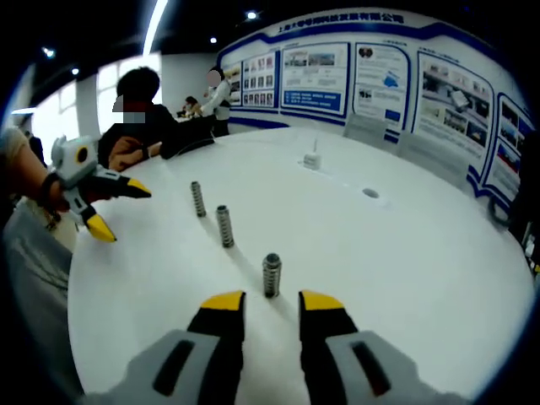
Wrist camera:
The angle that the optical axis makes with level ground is 33 deg.
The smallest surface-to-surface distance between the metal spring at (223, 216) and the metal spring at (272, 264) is 7.7 centimetres.
